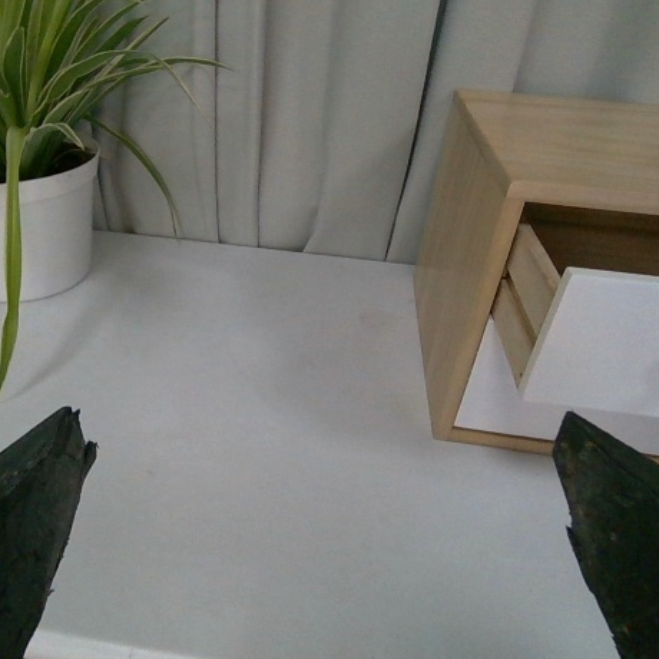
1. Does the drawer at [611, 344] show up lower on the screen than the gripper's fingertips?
no
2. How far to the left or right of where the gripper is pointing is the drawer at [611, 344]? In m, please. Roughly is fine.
right: 0.16
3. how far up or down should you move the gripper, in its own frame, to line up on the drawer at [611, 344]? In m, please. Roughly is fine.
down: 0.08
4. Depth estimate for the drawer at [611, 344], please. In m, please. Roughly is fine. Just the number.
0.28
